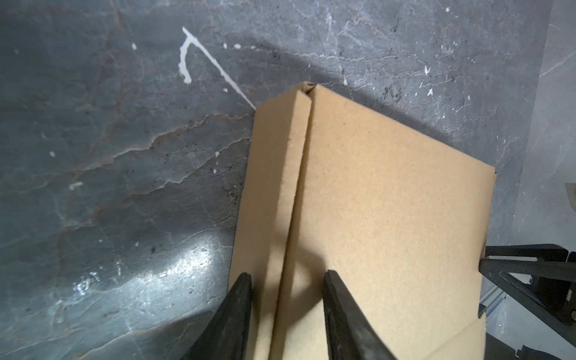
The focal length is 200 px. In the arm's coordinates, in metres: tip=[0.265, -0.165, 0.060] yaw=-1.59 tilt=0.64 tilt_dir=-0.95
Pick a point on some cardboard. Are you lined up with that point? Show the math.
Cardboard: pixel (385, 218)
Going straight down, the gripper lands at: (287, 286)
Error right in the picture: about 0.062 m
Error up in the picture: about 0.022 m
Picture right, in the arm's axes = (cos(yaw), sin(yaw)) = (cos(-1.59), sin(-1.59)) = (-0.019, -1.000)
Picture up, in the arm's axes = (-sin(yaw), cos(yaw)) = (1.000, -0.019)
Move = error right * picture right + error up * picture up = 0.062 * (-0.019, -1.000) + 0.022 * (1.000, -0.019) = (0.021, -0.062) m
Target = tip + move = (0.265, -0.165) + (0.021, -0.062) = (0.286, -0.227) m
Distance to move = sqrt(0.021^2 + (-0.062)^2) = 0.065 m
Lined up (within 0.02 m)? 0.065 >= 0.02, so no
